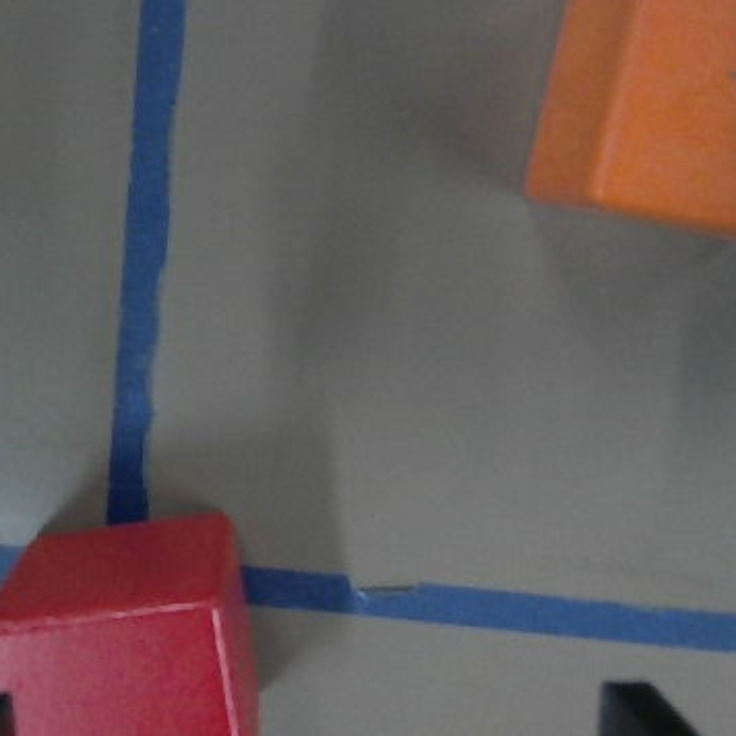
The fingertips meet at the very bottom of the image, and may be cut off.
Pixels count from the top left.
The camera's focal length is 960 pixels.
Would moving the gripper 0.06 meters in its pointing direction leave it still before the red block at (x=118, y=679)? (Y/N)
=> N
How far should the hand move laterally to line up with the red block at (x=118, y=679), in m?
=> 0.033 meters to the left
